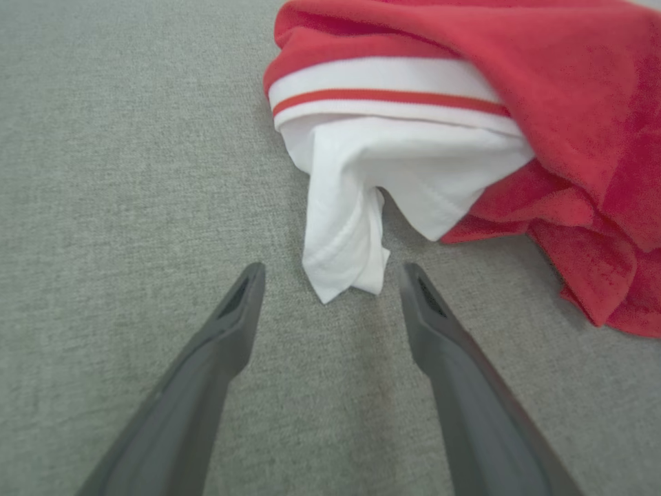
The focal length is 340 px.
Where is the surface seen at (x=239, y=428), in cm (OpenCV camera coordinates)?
(-2.6, 5.2, 9.7)

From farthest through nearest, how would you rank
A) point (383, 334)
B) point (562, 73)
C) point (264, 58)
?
1. point (264, 58)
2. point (383, 334)
3. point (562, 73)

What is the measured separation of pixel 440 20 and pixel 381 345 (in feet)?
0.330

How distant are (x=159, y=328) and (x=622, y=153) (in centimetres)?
15.3

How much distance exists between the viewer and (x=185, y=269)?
0.375 ft

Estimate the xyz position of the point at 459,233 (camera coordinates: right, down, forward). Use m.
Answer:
(0.051, -0.006, 0.134)

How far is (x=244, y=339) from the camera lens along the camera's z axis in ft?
0.264

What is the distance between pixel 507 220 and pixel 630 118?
1.79 inches

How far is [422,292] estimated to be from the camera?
0.089 meters

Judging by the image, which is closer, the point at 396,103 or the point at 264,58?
the point at 396,103

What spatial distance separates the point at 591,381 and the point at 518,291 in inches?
1.68

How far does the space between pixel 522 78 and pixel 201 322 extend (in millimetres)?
118

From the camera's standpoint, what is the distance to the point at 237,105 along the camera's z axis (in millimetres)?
162

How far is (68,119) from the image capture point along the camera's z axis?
0.461 ft

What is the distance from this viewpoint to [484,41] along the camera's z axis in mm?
88

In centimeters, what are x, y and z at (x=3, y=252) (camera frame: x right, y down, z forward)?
(-10.8, 0.2, 10.6)

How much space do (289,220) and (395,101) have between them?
0.057 m

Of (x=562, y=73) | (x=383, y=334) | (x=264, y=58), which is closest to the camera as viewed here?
(x=562, y=73)

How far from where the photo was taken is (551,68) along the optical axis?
3.50 inches

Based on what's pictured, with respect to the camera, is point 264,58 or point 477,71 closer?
point 477,71

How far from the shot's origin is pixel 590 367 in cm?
13.1

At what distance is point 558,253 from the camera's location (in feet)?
0.435

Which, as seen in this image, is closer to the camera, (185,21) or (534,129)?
(534,129)
